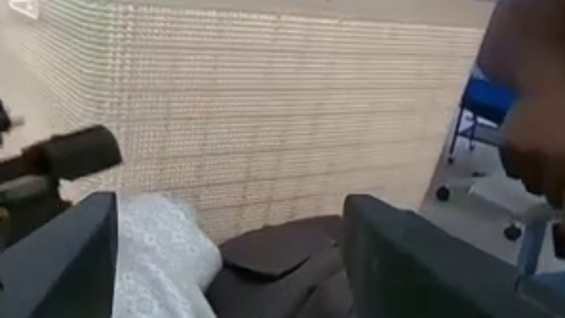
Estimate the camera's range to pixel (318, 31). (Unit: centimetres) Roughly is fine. 42 centimetres.
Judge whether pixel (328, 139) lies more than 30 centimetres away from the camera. Yes.
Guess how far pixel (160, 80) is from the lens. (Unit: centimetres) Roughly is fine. 38 centimetres.
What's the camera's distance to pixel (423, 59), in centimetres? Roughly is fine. 48 centimetres.
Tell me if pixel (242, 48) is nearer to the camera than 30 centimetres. No.
